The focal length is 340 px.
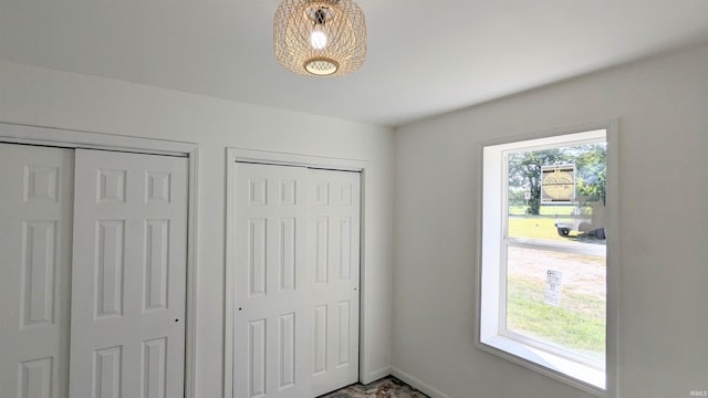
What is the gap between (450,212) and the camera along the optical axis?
280 centimetres

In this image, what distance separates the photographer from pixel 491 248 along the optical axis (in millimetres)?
2607

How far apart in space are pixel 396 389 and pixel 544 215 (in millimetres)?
1990

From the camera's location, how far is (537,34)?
1489 millimetres

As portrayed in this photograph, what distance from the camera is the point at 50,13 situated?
4.45 feet

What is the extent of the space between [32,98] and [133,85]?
494 millimetres

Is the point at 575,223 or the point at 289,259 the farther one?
the point at 289,259

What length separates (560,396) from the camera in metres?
2.08

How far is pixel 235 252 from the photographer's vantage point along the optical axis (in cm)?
250

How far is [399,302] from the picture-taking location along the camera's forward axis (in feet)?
10.8

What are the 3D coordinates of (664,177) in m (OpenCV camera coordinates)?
(1.57, -0.11, 1.70)

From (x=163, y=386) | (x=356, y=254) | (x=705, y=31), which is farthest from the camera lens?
(x=356, y=254)

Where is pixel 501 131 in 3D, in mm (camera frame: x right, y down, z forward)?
(1074, -495, 2441)

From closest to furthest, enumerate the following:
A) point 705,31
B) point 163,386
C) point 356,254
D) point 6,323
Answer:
1. point 705,31
2. point 6,323
3. point 163,386
4. point 356,254

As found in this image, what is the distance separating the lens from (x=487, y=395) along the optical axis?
248cm

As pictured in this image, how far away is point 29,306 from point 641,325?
3.35 m

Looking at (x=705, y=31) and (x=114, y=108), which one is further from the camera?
(x=114, y=108)

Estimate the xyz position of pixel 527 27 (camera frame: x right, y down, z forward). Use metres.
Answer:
(0.74, -0.73, 1.43)

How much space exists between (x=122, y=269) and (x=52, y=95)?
1.08m

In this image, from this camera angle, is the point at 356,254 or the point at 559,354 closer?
the point at 559,354

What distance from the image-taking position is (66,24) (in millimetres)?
1439

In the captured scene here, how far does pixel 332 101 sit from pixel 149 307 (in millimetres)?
1882

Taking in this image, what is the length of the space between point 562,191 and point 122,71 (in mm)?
2858
